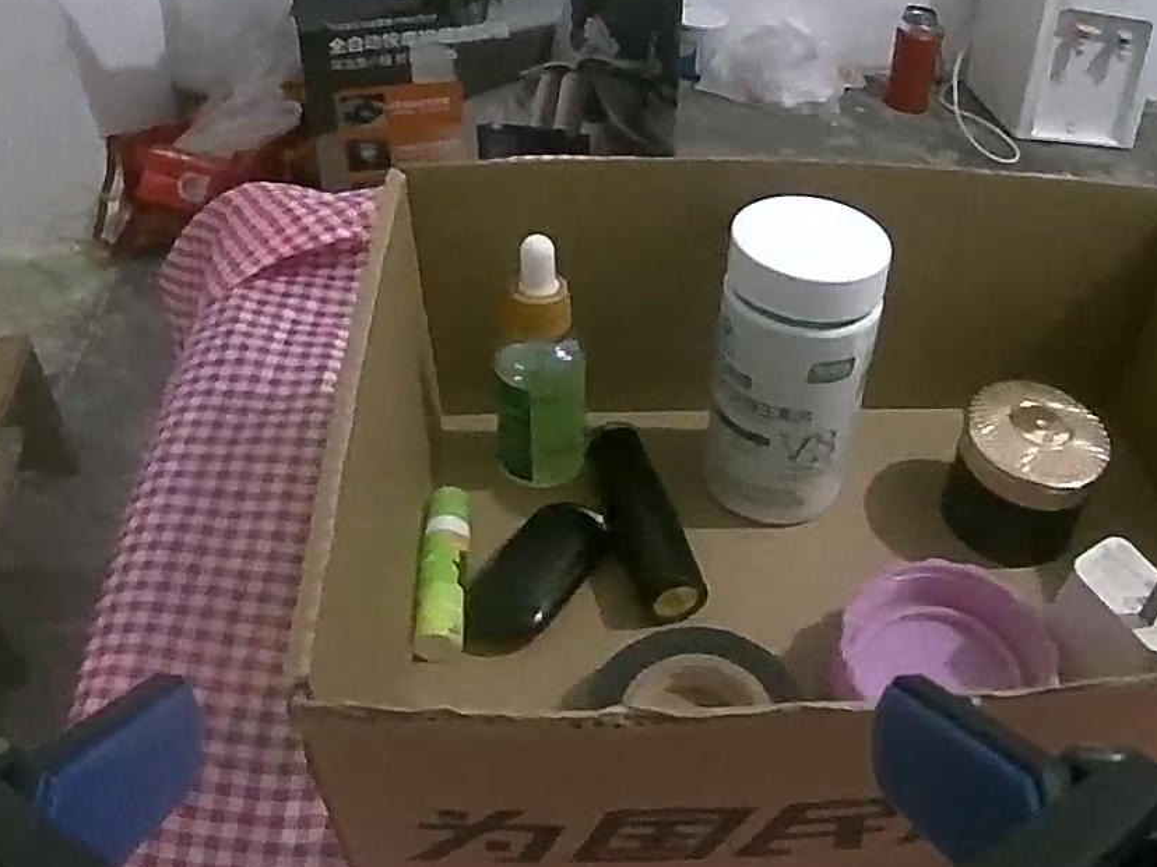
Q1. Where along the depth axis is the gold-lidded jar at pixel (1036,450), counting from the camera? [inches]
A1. Looks like 13 in.

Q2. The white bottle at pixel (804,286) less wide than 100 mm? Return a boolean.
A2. True

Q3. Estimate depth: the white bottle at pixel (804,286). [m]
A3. About 0.31 m.

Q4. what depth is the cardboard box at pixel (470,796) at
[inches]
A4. Somewhere near 9 in.

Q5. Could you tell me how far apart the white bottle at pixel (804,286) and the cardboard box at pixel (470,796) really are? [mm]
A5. Looks like 181 mm.

